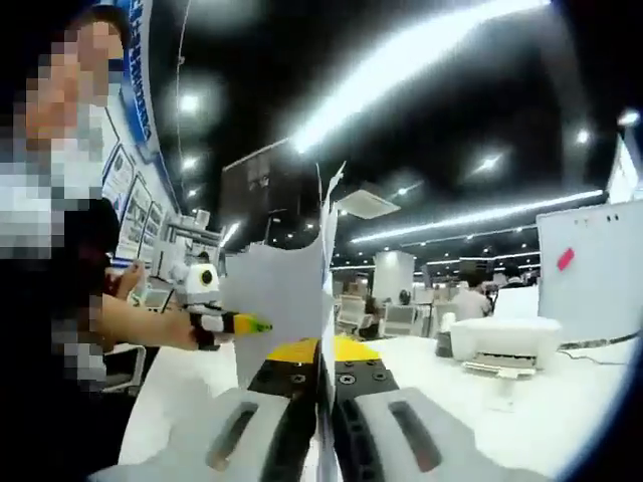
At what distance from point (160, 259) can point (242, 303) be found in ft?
14.300

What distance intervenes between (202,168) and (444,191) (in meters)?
4.241

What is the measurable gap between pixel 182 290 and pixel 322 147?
2.690 metres

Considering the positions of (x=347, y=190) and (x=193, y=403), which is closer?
(x=193, y=403)

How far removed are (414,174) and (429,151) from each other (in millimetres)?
527

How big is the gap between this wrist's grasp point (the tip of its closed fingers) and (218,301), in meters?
0.255

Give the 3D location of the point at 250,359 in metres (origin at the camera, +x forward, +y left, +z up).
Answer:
(0.257, 0.102, -0.165)

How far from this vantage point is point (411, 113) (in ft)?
6.017

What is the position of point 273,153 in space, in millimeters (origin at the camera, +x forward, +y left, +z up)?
(875, 219, 410)

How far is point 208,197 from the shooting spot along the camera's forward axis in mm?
4237

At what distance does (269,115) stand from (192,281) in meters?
2.507

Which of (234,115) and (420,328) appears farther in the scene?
(420,328)

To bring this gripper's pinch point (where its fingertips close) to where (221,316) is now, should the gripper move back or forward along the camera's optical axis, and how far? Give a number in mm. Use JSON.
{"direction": "forward", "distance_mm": 119}

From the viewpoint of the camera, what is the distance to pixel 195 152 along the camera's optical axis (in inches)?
110.68

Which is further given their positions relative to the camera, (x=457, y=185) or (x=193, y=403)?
(x=457, y=185)

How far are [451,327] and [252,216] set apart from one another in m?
0.943

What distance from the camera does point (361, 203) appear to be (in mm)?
3402

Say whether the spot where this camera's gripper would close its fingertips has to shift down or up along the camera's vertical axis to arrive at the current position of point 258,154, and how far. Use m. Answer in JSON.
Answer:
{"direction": "up", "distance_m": 0.495}

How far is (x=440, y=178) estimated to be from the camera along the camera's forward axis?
274.0 centimetres

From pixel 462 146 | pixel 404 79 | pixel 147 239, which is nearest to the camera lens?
pixel 404 79

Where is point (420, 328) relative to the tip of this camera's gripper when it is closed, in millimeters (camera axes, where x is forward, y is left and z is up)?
(2829, -1569, -1313)

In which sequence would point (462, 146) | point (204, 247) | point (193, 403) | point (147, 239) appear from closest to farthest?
point (193, 403) → point (462, 146) → point (147, 239) → point (204, 247)

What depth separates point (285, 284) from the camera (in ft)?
0.796

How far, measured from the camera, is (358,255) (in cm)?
579.6

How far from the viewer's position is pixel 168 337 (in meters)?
0.249

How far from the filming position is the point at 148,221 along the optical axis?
258.6 centimetres

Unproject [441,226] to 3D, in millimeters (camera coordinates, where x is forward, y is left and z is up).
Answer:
(3806, -2418, 359)
